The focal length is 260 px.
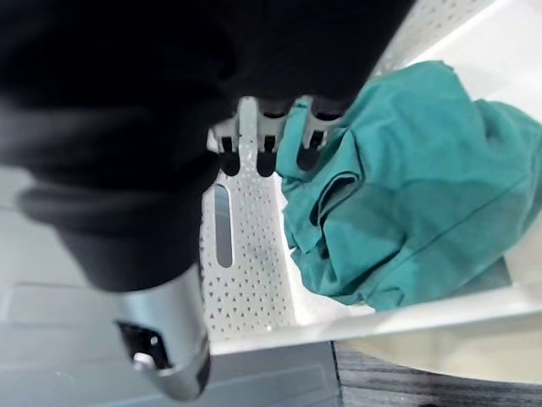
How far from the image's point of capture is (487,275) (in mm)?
181

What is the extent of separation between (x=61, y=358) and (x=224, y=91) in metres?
0.42

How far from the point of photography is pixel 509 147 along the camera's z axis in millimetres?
160

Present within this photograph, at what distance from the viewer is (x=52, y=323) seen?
32.6 cm

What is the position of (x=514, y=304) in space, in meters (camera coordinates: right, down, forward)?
(0.120, 0.044, 0.119)

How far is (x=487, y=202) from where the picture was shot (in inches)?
6.49

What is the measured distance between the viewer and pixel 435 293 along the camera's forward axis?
17.5 centimetres

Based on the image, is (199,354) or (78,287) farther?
(78,287)

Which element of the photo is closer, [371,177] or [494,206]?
[494,206]

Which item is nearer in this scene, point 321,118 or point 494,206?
point 321,118

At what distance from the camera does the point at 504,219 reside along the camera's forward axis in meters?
0.16

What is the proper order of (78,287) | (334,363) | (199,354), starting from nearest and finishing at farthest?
(199,354) < (78,287) < (334,363)

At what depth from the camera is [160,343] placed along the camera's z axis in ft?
0.24

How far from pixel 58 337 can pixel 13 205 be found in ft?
0.61

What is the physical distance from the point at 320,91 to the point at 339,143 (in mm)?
182

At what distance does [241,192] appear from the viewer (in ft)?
1.10

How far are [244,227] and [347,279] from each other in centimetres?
14.6

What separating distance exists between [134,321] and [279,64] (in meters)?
0.08

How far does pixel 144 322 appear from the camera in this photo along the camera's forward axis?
7.1 cm

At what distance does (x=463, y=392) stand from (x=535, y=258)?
0.41 m

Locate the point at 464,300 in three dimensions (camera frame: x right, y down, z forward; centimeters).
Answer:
(10.8, 4.7, 13.7)

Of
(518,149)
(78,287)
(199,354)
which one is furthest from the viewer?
(78,287)

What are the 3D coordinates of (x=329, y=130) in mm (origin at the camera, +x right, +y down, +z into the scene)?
(29, -37, 113)
